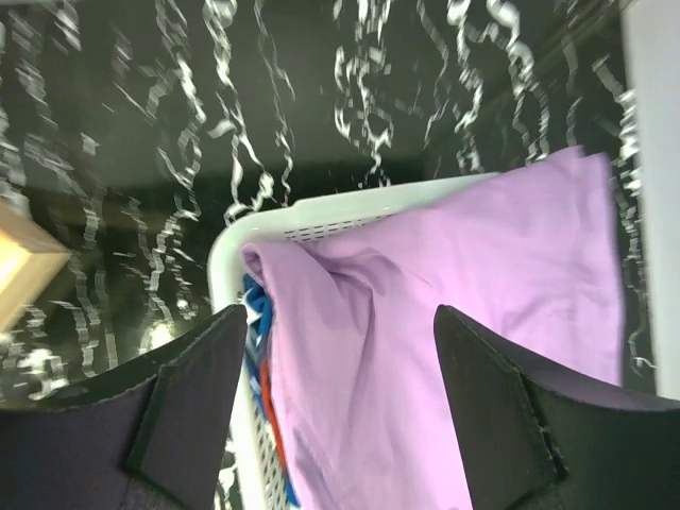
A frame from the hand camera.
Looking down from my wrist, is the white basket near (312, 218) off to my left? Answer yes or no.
yes
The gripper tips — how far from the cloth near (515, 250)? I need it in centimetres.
The gap from the gripper tips to the cloth near (515, 250) is around 16.1 centimetres.
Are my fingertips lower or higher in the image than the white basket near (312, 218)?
The fingertips are lower in the image.
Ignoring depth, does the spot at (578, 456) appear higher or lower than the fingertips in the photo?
In the photo, the spot at (578, 456) appears lower than the fingertips.
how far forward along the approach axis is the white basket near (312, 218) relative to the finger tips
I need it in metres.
The approach-axis offset between the TCP and the white basket near (312, 218) is 0.121 metres.
